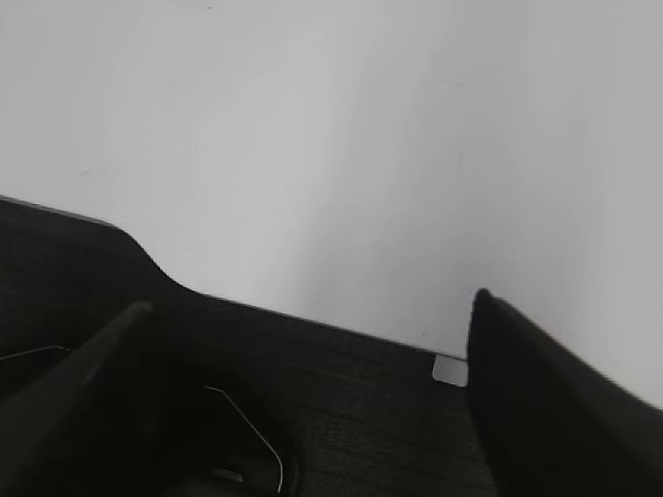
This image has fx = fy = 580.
Depth check: is pixel [625, 72] in front of pixel [38, 425] from the camera's point of view?
A: Yes
B: No
-> B
closer one? pixel [45, 115] / pixel [354, 396]
A: pixel [45, 115]
B: pixel [354, 396]
-> A
Which has more distance from the camera: pixel [595, 399] or pixel [547, 58]?
A: pixel [547, 58]
B: pixel [595, 399]
-> A
What's the spatial distance between pixel [45, 115] and pixel [107, 348]?
A: 7 inches
B: 11 inches
-> B
Pixel [107, 348] — depth?
A: 7 inches
B: 2 inches
C: 4 inches
-> C
Pixel [38, 425] and pixel [547, 58]: distance?
A: 64 inches
B: 14 inches
C: 29 inches
D: 6 inches
-> B
